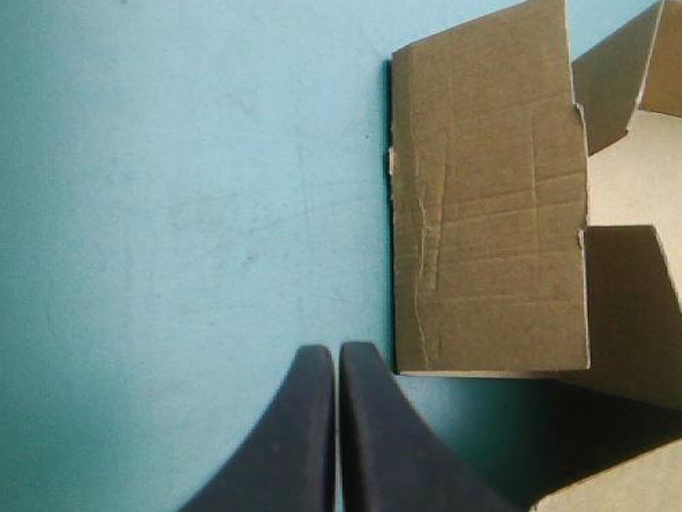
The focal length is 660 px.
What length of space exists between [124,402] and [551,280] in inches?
7.46

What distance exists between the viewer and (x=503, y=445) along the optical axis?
1.188ft

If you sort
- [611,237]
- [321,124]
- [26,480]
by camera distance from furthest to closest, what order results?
[321,124]
[611,237]
[26,480]

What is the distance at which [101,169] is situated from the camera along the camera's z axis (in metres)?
0.30

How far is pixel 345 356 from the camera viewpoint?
0.367ft

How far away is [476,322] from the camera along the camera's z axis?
0.31m

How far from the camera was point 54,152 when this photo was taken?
0.978ft

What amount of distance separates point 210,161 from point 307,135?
0.06 meters

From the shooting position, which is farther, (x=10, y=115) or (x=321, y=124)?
(x=321, y=124)

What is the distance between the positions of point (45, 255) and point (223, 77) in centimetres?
12.4

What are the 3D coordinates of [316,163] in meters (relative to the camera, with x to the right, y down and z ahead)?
(-0.013, -0.049, 0.351)

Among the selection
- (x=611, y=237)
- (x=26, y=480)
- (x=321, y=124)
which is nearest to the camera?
(x=26, y=480)

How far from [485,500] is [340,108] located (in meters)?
0.31

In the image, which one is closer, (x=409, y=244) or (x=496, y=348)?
(x=496, y=348)

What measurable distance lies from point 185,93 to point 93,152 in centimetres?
5.5

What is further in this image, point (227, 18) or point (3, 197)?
point (227, 18)

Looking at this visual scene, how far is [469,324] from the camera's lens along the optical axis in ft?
1.02

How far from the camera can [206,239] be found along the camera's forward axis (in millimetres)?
319

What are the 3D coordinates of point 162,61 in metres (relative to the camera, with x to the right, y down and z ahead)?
(-0.089, -0.097, 0.327)

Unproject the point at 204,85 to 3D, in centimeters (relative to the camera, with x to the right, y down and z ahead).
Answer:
(-6.9, -8.7, 33.4)

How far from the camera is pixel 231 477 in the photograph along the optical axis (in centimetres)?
7.8

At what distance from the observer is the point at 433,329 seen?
327mm

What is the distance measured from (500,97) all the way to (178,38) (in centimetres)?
16.3
